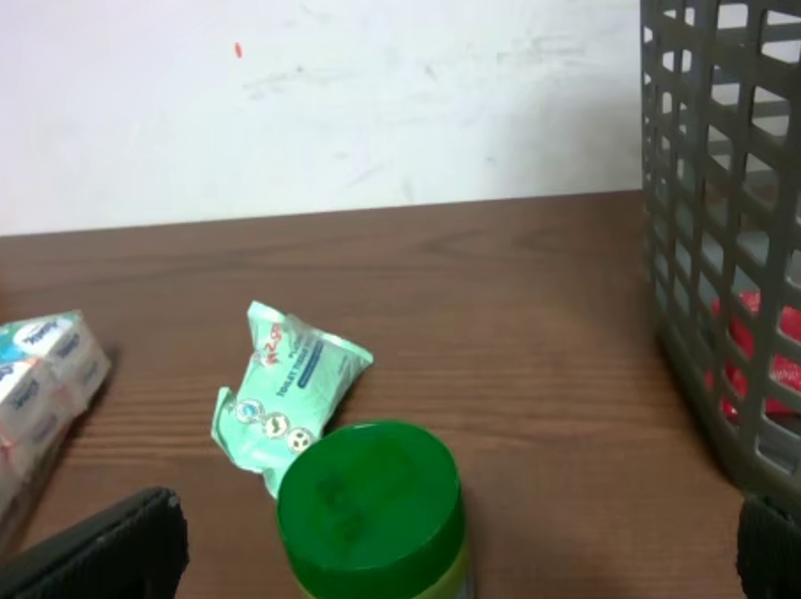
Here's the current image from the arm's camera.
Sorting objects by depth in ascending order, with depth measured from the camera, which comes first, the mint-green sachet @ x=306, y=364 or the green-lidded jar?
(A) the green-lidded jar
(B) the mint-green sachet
A
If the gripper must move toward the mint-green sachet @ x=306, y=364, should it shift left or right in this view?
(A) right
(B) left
B
